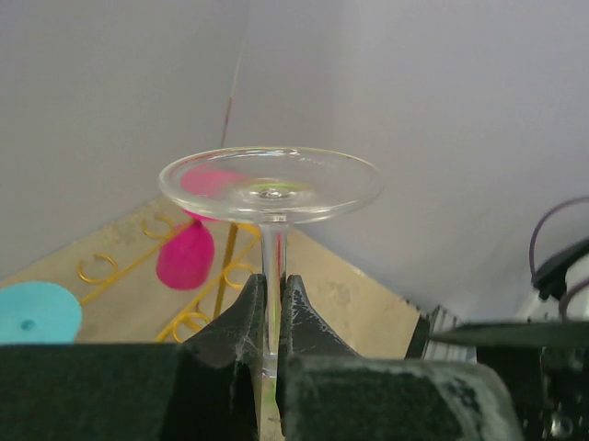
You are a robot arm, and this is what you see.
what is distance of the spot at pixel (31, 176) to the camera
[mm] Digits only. 584
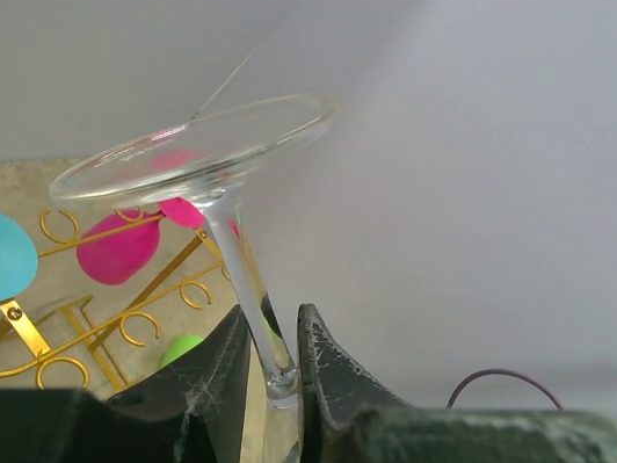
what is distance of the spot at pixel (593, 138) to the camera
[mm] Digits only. 711
